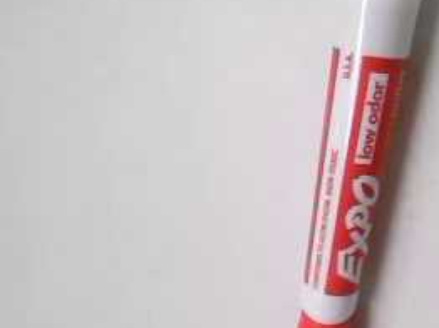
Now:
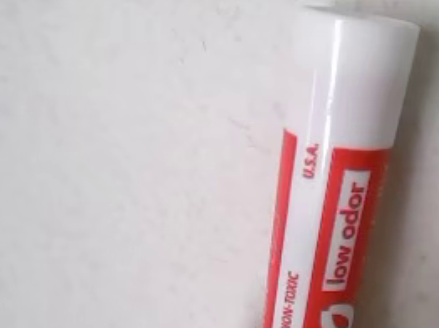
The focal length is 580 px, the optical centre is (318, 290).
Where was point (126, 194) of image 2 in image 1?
[230, 103]
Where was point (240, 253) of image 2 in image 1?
[305, 147]
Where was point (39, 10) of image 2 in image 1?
out of view
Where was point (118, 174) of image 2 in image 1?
[225, 88]
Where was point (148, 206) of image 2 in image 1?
[244, 111]
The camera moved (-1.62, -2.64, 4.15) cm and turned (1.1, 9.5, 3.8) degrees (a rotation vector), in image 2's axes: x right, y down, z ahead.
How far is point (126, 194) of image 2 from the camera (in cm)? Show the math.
Match in image 1: (230, 103)
Lens distortion: small
Corrected for the turn = (230, 103) rotated by (-1.1, -9.5, -3.8) degrees = (117, 117)
Disparity in y = 117 − 194 = -77 px
Pixels from centre = 117 − 290 = -173 px
Depth = (focal length × move down − pixels from centre × move ahead) / disparity = (580 × (-2.64) − (-173) × 4.15) / (-77) = (-1531.2 − (-717.95)) / (-77) = -813.25 / (-77) = 10.6 cm
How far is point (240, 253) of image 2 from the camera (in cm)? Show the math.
Match in image 1: (305, 147)
Lens distortion: small
Corrected for the turn = (305, 147) rotated by (-1.1, -9.5, -3.8) degrees = (199, 161)
Disparity in y = 161 − 253 = -92 px
Pixels from centre = 161 − 290 = -129 px
Depth = (focal length × move down − pixels from centre × move ahead) / disparity = (580 × (-2.64) − (-129) × 4.15) / (-92) = (-1531.2 − (-535.35)) / (-92) = -995.85 / (-92) = 10.8 cm
